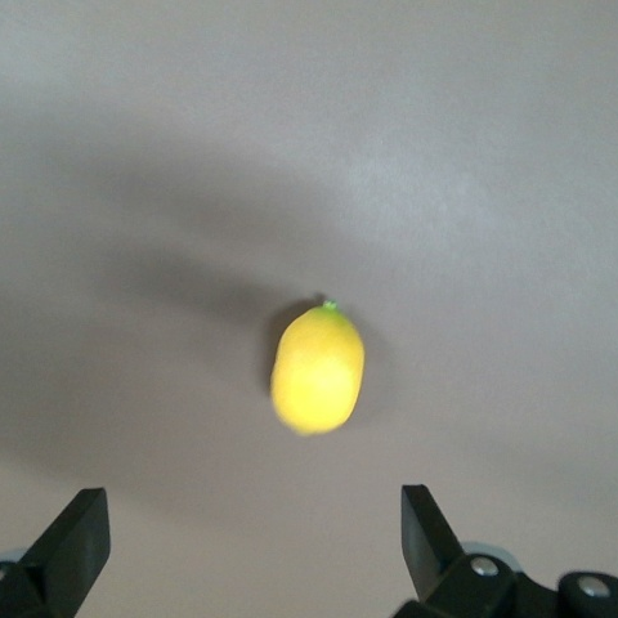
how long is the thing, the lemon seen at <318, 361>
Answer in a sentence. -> The longest measurement of the lemon seen at <318, 361> is around 9.1cm.
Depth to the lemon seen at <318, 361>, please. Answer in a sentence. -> From where the picture was taken, the lemon seen at <318, 361> is about 31.5cm away.
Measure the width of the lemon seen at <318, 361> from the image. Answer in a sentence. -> The estimated width of the lemon seen at <318, 361> is 5.6cm.
